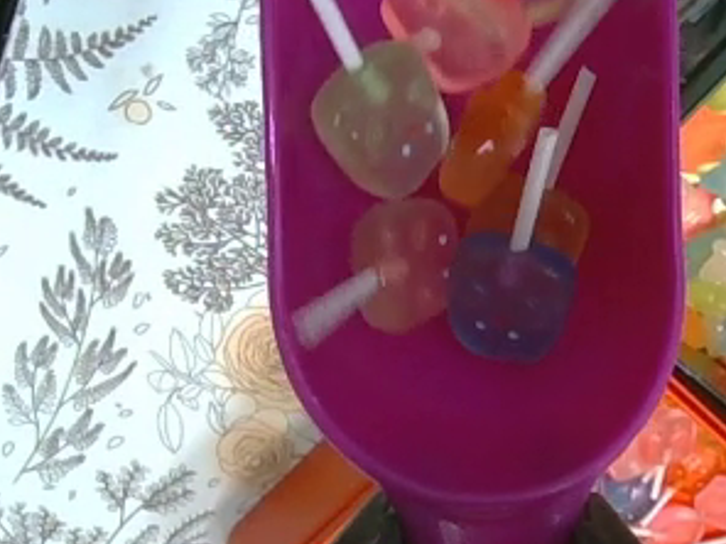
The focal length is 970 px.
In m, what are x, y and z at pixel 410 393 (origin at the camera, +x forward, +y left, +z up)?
(0.140, -0.007, -0.018)

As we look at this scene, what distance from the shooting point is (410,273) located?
14.9 centimetres

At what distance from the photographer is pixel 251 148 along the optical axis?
11.97 inches

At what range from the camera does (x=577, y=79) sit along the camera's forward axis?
0.149 metres

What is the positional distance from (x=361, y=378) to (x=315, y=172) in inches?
1.24

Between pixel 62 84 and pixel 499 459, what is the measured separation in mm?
215

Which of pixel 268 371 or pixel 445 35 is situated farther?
pixel 268 371

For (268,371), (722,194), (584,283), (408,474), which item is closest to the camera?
(408,474)

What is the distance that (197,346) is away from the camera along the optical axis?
0.333 m

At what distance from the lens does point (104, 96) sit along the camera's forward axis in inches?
11.81

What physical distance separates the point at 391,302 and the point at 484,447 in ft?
0.097

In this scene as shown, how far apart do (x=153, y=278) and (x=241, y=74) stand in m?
0.073

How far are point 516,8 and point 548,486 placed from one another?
0.239 feet

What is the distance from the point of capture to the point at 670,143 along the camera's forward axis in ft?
0.459

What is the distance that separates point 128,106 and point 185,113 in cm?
1.6

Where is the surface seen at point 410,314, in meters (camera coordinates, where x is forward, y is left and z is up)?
(0.150, -0.008, -0.007)

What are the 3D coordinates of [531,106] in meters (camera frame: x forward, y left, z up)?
(0.149, -0.026, 0.025)

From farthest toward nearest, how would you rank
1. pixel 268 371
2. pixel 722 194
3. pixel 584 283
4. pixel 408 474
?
pixel 268 371, pixel 722 194, pixel 584 283, pixel 408 474

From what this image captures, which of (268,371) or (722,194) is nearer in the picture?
(722,194)

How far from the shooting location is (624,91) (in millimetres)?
145

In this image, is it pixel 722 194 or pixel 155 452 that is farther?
pixel 155 452

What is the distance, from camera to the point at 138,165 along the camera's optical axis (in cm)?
30.8

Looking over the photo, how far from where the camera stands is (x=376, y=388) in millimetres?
139
